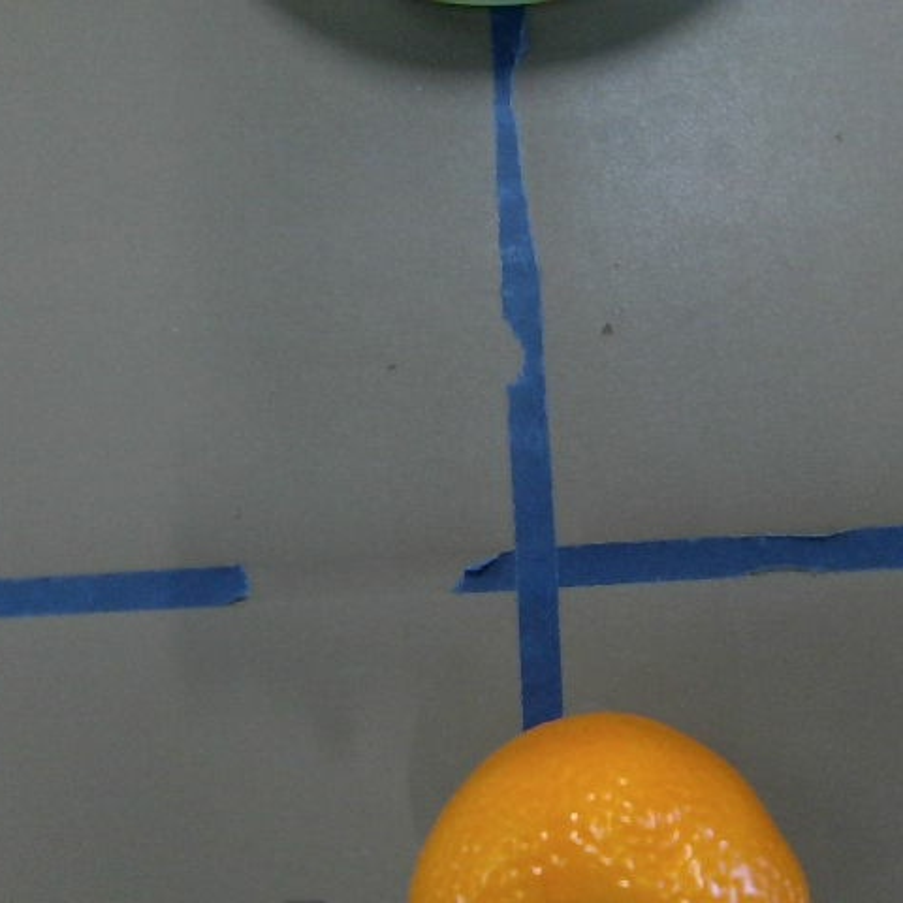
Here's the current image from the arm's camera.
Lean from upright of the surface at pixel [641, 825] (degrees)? 67
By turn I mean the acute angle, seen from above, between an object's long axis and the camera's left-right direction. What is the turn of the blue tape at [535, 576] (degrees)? 88
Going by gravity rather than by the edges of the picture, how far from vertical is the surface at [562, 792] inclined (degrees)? 45
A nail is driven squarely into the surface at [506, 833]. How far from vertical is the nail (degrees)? 34
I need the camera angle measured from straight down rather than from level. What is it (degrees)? 13
